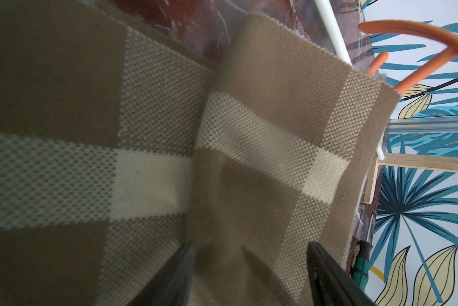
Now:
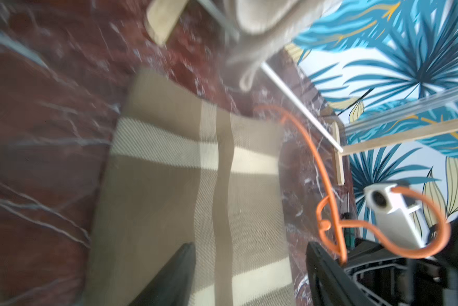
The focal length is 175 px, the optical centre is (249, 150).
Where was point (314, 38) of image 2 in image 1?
out of view
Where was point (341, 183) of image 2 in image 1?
[369, 202]
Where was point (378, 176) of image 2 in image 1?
[415, 199]
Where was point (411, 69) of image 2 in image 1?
out of view
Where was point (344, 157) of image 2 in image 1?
[379, 165]
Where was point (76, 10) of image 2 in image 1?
out of view
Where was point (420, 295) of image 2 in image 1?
out of view
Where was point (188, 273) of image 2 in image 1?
on the gripper
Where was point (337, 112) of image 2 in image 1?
hidden
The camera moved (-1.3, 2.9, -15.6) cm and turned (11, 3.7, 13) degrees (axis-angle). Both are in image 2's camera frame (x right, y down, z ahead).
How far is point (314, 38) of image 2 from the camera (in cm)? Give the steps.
In image 1: out of view, so can't triangulate
Depth by eye ≈ 49.2 cm
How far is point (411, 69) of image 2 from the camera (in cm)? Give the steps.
In image 1: out of view, so can't triangulate
Depth by eye ≈ 55.4 cm
